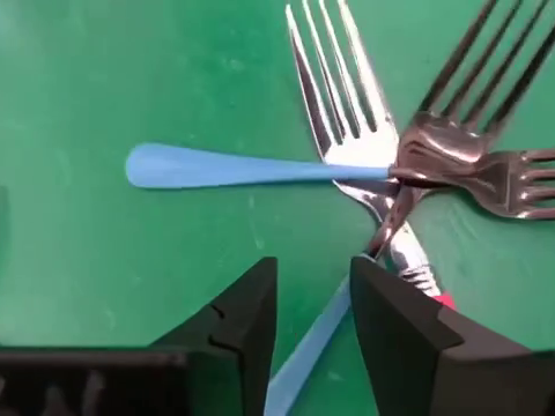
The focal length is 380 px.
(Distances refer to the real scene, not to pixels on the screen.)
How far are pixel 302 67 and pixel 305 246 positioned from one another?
0.224ft

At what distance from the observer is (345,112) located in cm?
13.3

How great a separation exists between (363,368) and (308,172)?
0.064 metres

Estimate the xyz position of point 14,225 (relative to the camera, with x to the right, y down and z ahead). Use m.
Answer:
(-0.107, 0.007, 0.152)

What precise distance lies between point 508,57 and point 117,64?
0.499ft

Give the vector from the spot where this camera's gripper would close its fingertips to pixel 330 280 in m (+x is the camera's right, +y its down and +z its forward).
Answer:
(0.006, 0.004, 0.011)

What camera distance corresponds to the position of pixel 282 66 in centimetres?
14.4

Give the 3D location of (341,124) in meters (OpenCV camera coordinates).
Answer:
(0.023, -0.029, 0.132)

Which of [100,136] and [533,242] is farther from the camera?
[100,136]

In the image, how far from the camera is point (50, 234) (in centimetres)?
14.7

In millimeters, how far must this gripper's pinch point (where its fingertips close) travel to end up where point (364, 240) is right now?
22

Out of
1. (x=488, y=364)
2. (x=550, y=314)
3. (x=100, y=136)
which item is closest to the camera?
(x=488, y=364)

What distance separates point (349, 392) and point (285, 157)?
0.258 feet

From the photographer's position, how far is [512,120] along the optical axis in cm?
12.1

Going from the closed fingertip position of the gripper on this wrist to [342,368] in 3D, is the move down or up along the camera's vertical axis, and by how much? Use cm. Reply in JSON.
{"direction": "down", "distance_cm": 2.9}

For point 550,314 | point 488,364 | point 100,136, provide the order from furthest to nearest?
1. point 100,136
2. point 550,314
3. point 488,364

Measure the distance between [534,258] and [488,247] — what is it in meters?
0.013

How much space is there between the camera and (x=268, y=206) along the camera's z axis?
13.1cm

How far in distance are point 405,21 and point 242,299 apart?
120 millimetres

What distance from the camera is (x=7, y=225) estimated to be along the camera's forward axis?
0.153 metres

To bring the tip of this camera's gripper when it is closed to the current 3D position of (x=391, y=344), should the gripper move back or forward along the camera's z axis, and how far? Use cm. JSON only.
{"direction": "back", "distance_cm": 3.4}

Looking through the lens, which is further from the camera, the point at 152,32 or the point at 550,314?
the point at 152,32

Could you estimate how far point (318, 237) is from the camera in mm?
124

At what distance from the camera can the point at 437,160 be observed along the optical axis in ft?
0.386

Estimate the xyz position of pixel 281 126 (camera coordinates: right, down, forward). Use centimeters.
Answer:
(0.2, -3.0, 13.8)

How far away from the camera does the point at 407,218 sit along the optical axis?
119mm

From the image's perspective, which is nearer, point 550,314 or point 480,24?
point 550,314
